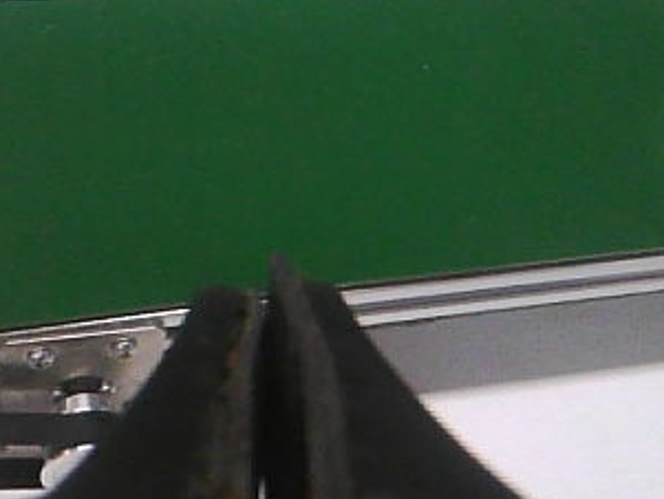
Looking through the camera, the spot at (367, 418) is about 3.4 in away.
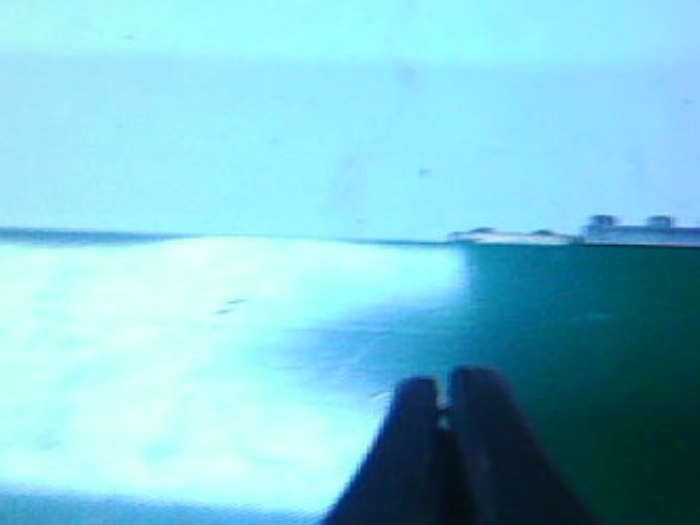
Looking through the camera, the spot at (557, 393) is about 9.7 in away.
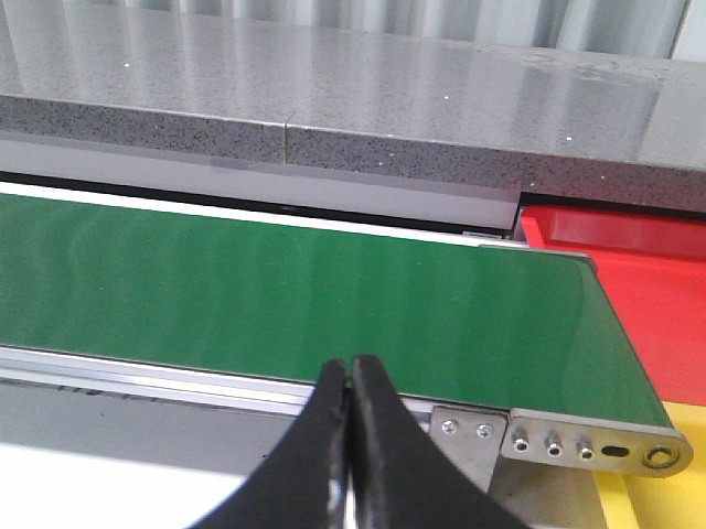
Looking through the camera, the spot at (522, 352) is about 11.1 in away.
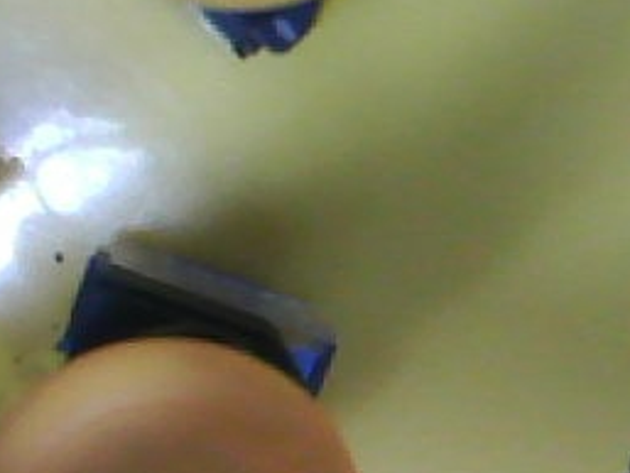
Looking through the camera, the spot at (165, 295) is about 6.0 in away.
